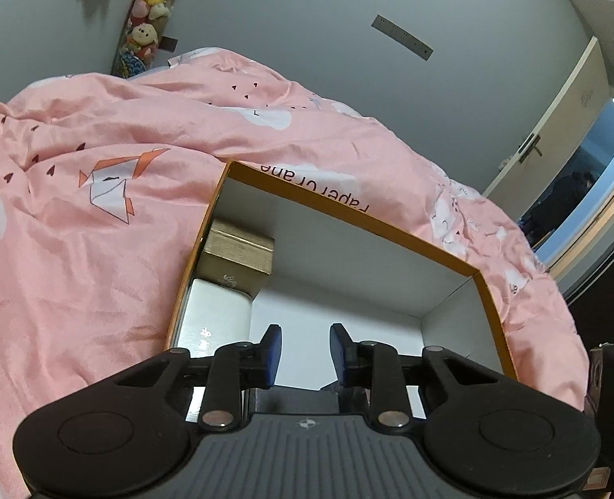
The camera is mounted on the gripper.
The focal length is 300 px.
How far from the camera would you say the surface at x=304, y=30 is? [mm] 1438
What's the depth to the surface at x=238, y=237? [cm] 24.7
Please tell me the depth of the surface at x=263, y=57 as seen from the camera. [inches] 60.9
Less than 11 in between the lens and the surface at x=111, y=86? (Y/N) N
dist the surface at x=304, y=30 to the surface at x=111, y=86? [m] 1.546
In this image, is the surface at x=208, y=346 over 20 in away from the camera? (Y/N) N
